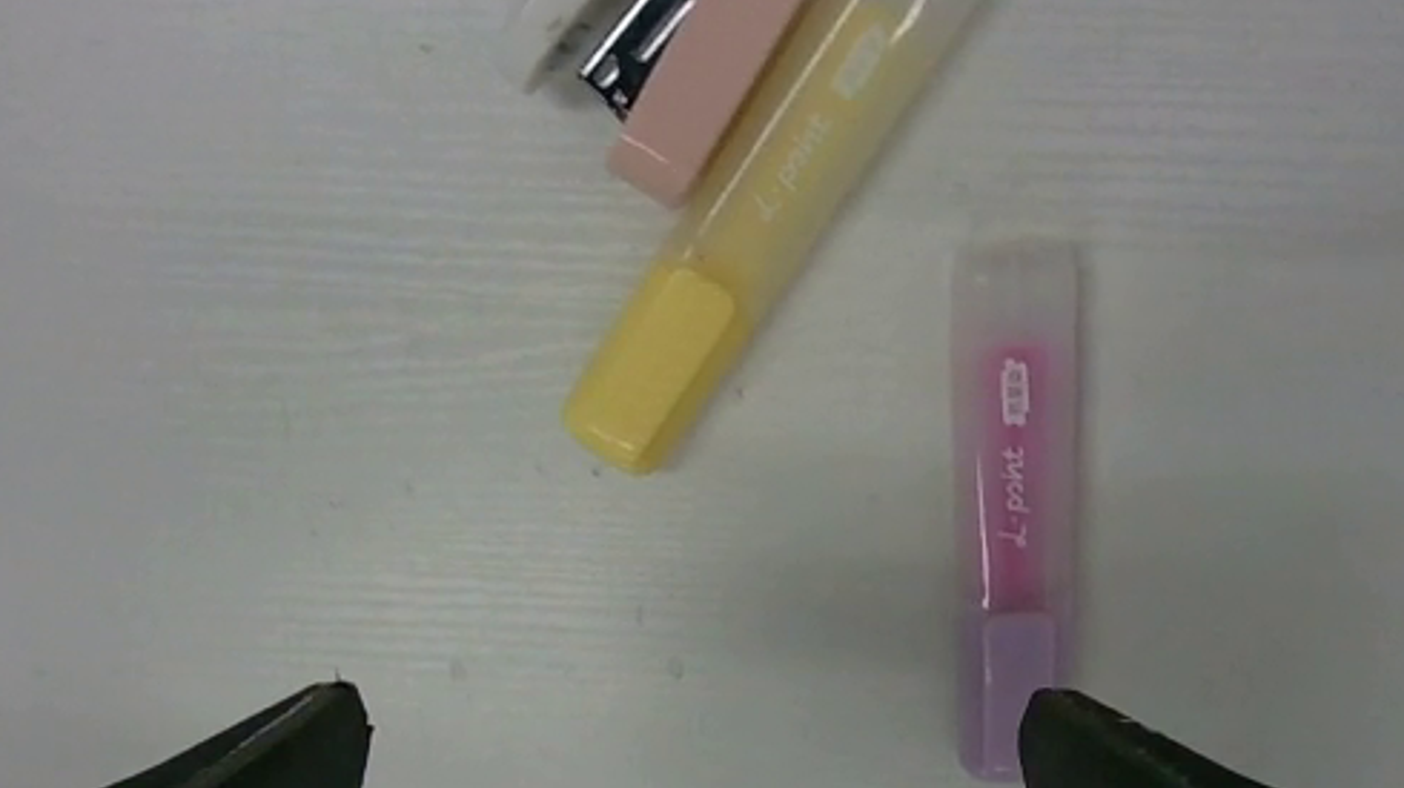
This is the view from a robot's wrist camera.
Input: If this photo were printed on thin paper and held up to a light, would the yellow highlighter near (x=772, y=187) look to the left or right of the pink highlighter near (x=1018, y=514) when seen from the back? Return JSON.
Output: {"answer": "right"}
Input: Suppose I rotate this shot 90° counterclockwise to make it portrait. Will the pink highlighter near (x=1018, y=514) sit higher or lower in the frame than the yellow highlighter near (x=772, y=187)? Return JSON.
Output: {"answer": "higher"}
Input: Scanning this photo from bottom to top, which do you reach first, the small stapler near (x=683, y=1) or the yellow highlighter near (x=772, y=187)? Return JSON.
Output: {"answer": "the yellow highlighter"}
